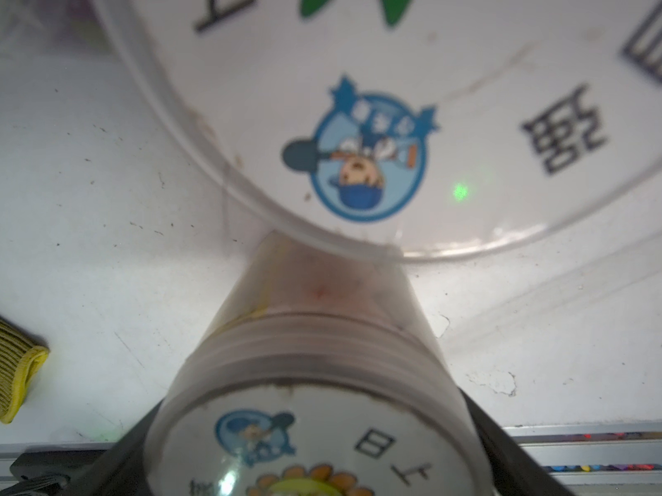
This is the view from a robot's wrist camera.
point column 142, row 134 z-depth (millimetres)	119
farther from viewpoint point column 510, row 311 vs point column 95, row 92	point column 510, row 311
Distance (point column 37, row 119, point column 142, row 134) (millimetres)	48
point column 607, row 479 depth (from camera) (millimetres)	201
